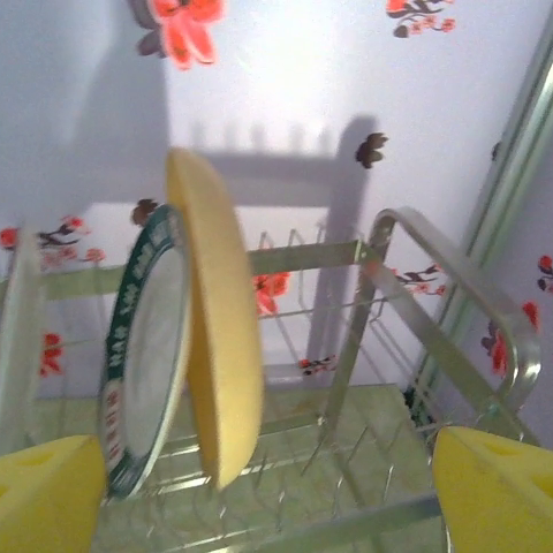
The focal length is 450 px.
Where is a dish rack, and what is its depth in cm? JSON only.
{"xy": [334, 478], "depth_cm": 61.9}
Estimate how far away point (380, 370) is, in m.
0.734
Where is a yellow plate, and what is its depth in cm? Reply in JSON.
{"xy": [225, 369], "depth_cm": 18.3}
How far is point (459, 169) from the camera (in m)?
0.528
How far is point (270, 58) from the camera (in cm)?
43.7
